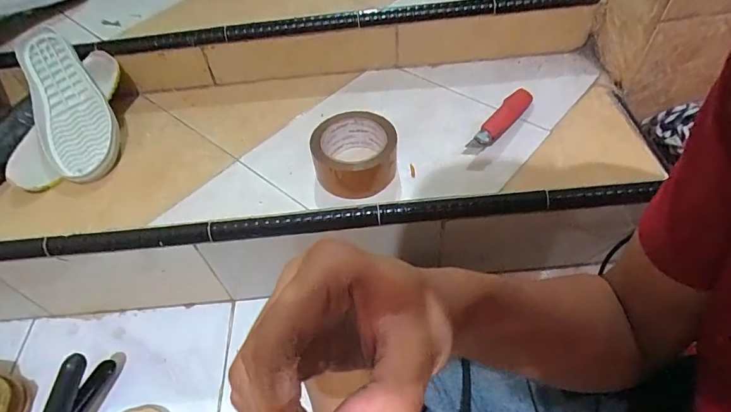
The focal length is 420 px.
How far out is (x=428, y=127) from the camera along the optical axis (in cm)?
58.9

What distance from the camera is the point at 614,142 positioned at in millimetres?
549

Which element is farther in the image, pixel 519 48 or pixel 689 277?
pixel 519 48

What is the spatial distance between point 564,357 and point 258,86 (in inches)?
22.76

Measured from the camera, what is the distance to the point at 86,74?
23.36 inches

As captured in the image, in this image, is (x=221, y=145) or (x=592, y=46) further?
(x=592, y=46)

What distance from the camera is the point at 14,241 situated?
495 millimetres

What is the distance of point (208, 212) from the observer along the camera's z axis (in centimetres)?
49.8

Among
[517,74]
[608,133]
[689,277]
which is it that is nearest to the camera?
[689,277]

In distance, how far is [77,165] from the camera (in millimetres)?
550

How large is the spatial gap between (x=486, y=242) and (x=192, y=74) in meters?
0.507

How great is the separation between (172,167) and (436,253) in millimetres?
369

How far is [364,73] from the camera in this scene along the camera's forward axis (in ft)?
2.223

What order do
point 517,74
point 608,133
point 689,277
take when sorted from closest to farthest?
1. point 689,277
2. point 608,133
3. point 517,74

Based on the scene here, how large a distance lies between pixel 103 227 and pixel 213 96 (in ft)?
0.887

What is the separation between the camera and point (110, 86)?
60.8 centimetres

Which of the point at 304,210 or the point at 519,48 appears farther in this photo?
the point at 519,48

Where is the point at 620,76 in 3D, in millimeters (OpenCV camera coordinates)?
(371, -189, 606)

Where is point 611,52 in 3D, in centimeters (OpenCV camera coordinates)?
(37.0, -23.1, 62.7)

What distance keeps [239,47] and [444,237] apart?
1.369 ft

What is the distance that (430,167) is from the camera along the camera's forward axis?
53.7cm

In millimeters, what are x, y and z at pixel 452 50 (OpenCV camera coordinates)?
(137, -245, 657)

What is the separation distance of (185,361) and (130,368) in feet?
0.233
